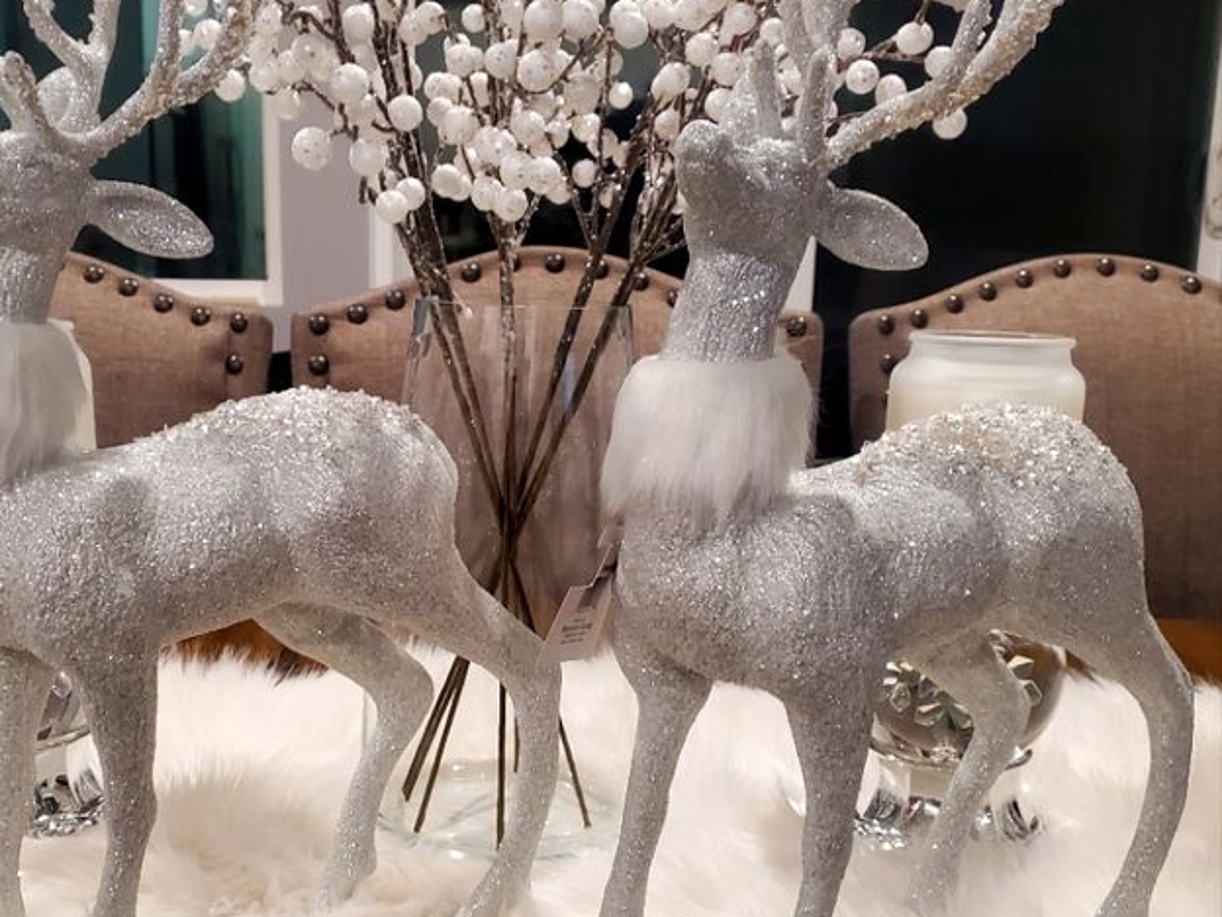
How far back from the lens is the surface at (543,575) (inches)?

27.6

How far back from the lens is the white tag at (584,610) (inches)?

25.7

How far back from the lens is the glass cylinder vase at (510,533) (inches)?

27.5

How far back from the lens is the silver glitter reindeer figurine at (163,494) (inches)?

22.9

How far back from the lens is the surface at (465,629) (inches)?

24.7

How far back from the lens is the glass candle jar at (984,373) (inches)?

27.2

